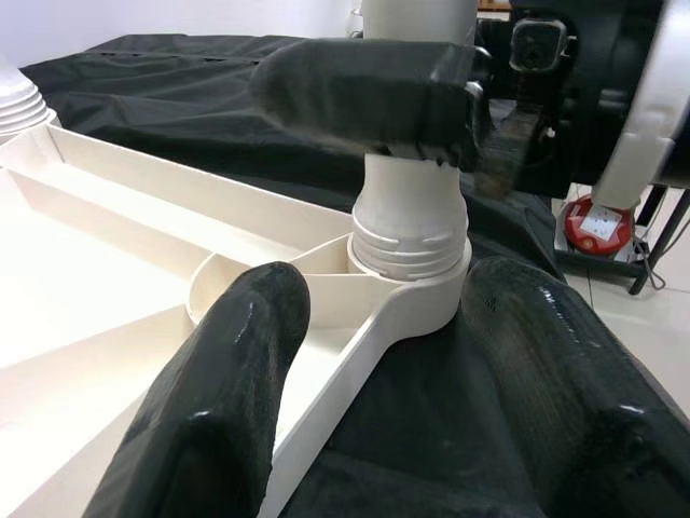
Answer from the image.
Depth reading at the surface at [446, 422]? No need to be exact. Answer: 0.16 m.
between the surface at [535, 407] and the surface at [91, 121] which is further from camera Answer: The surface at [91, 121].
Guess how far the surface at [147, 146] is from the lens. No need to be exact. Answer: 0.30 m.
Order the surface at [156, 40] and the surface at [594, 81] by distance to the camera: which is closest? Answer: The surface at [594, 81].
